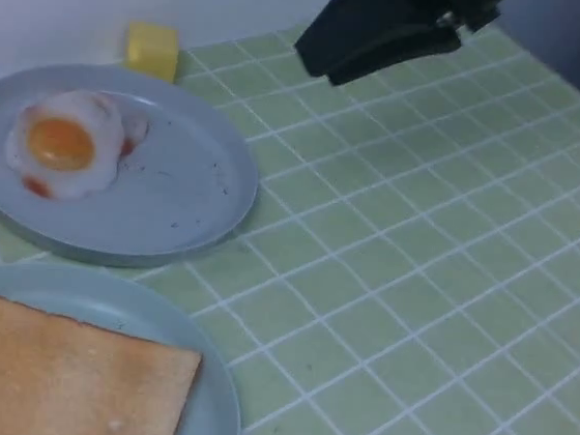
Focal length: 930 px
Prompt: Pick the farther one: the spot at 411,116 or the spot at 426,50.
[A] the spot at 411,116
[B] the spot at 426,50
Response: A

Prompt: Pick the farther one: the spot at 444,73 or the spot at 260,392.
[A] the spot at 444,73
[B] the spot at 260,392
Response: A

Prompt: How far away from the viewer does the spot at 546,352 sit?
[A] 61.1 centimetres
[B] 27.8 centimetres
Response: A

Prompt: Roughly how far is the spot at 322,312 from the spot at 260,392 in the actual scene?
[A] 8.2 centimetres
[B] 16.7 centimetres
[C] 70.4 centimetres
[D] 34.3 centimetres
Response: A

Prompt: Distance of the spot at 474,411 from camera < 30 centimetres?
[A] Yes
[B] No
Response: B

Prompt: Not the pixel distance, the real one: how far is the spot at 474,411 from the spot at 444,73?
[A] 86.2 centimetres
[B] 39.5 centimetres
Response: B

